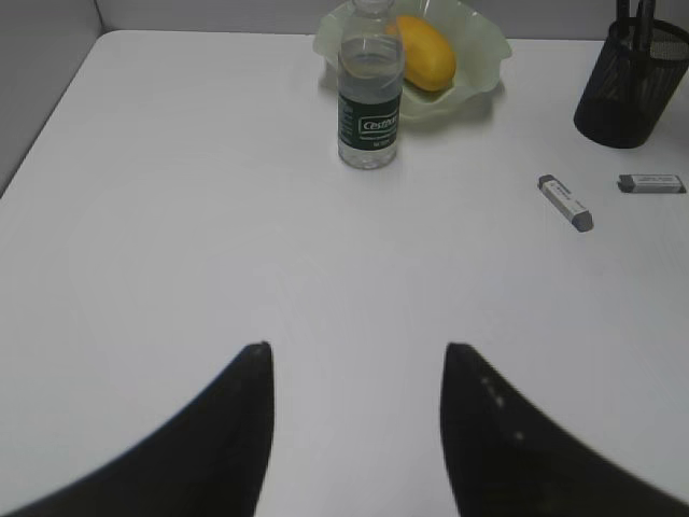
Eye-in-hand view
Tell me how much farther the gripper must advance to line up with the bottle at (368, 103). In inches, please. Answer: about 14.7 inches
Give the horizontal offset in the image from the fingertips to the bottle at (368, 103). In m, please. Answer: right by 0.016 metres
